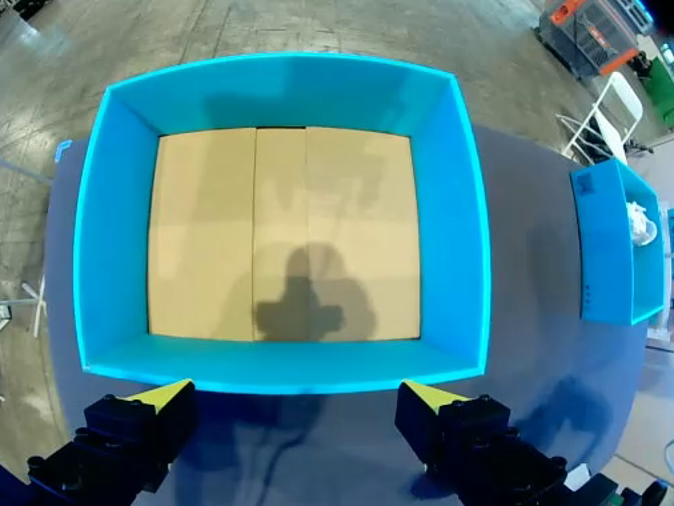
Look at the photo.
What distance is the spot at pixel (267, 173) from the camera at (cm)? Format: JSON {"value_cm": 34.0}
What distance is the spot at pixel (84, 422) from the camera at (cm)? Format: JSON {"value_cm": 26.1}
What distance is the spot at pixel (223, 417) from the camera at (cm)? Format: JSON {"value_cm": 30.6}
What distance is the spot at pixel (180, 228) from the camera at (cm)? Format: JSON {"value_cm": 31.7}
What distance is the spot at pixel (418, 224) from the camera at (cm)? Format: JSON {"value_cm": 36.3}
